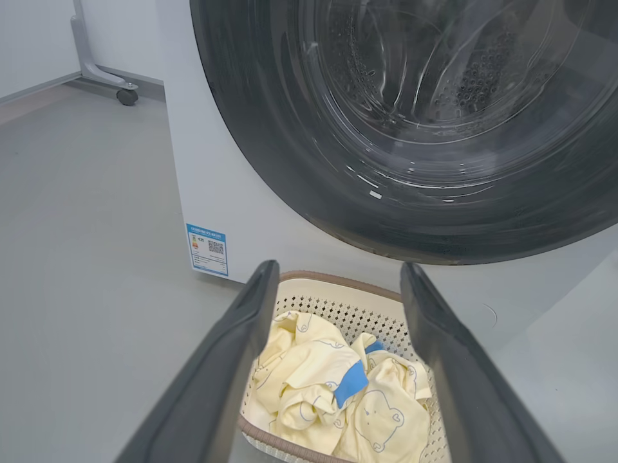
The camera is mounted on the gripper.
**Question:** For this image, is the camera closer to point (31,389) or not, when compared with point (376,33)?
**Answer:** No

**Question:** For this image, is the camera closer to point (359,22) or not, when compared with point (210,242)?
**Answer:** Yes

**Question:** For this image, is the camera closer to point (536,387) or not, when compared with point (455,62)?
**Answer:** No

